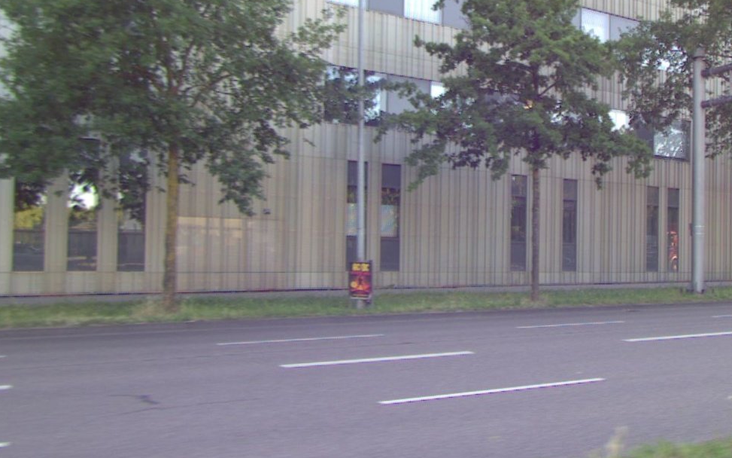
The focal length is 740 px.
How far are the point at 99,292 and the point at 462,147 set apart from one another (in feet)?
36.6

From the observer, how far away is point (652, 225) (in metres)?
32.0

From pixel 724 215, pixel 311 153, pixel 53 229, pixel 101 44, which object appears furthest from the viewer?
pixel 724 215

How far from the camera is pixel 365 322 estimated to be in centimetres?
1491

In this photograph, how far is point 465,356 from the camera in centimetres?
955

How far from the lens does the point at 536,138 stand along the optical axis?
2037 cm

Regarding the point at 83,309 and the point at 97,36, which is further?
the point at 83,309

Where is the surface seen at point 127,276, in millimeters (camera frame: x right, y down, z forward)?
(-6896, 1331, 22792)

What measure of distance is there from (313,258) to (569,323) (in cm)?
1233

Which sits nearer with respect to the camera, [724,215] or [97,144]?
[97,144]

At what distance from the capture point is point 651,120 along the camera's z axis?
26.7 meters

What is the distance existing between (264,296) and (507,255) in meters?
12.1

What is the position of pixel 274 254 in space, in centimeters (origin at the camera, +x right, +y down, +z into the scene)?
(-288, 79, 2463)

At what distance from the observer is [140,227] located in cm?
2299

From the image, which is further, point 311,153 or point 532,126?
point 311,153

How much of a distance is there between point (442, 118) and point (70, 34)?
9.51m

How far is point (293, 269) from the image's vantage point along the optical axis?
24.9 m

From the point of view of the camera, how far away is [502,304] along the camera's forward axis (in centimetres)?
1840

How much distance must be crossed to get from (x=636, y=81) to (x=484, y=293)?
979 cm

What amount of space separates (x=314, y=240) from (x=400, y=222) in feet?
11.0

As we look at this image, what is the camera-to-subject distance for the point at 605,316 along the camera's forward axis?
15.8m

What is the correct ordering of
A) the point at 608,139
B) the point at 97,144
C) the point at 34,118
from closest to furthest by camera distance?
the point at 34,118, the point at 97,144, the point at 608,139

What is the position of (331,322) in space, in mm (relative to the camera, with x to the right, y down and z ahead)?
(-648, 1790, 15086)
